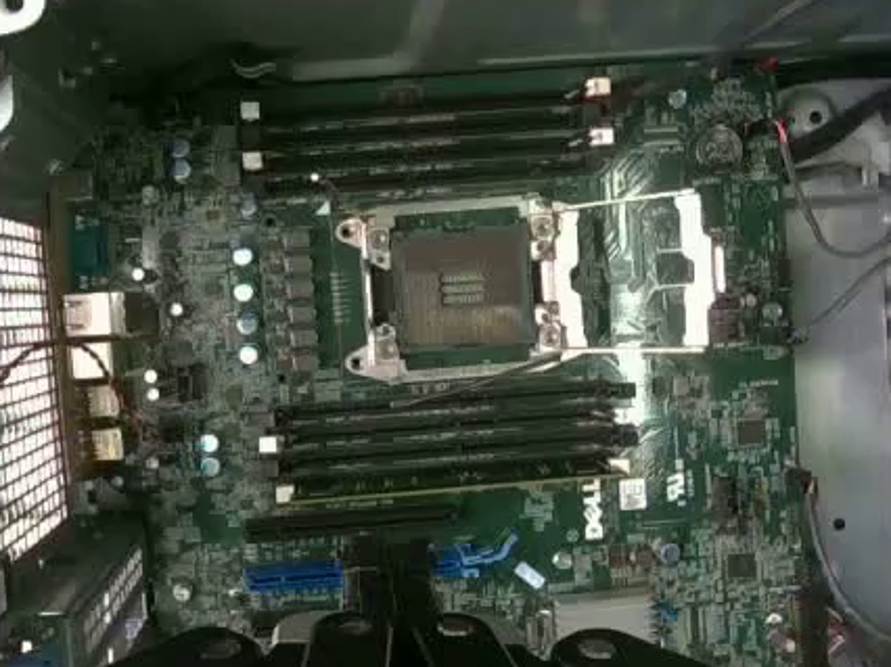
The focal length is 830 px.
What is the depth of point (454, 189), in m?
0.353
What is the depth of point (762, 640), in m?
0.361
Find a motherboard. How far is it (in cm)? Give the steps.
Position in the image: (471, 314)
Endpoints: (80, 411), (792, 373)
Size in the image = √((792 - 80)² + (411 - 373)²) = 713 px
Physical size ≈ 30.5 cm
Distance from the camera = focal length × physical size / size in the image = 830 × 30.5 / 713 = 35.5 cm
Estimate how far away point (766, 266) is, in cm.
35.6
